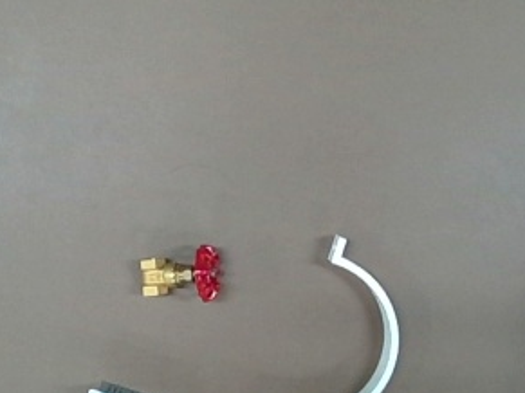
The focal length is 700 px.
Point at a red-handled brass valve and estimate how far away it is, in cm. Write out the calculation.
Position in the image: (161, 274)
Edges: (141, 274), (221, 274)
Size in the image = 221 - 141 = 80 px
True size ≈ 7.4 cm
Depth = focal length * true size / size in the image = 700 * 7.4 / 80 = 64.8 cm
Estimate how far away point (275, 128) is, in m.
0.668
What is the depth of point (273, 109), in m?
0.668
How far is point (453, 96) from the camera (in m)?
0.672
